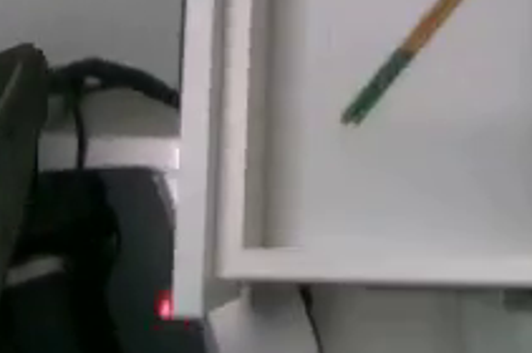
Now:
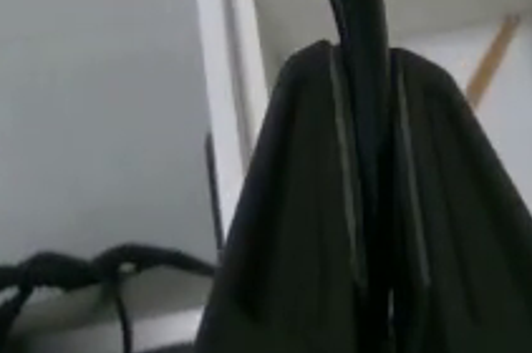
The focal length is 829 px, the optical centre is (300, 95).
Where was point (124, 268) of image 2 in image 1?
[89, 82]
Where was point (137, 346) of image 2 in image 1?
[89, 162]
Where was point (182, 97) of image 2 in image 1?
out of view
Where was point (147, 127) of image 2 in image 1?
out of view
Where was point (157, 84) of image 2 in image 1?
out of view
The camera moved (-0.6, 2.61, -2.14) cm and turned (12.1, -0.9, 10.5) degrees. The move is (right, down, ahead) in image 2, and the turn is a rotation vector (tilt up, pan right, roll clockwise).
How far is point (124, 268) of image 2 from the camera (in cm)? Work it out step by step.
Match in image 1: (89, 82)
Lens distortion: small
With the camera's turn undone = (89, 82) rotated by (-12.1, 0.9, -10.5) degrees = (115, 297)
Disparity in y = 297 − 268 = 29 px
Pixels from centre = 297 − 95 = 202 px
Depth = (focal length × move down − pixels from centre × move ahead) ÷ disparity = (829 × 2.61 − 202 × (-2.14)) ÷ 29 = (2163.69 − (-432.28)) ÷ 29 = 2595.97 ÷ 29 = 89.5 cm
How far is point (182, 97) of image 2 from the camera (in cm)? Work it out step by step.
Match in image 1: out of view, so can't triangulate
Estimated depth ≈ 116.9 cm
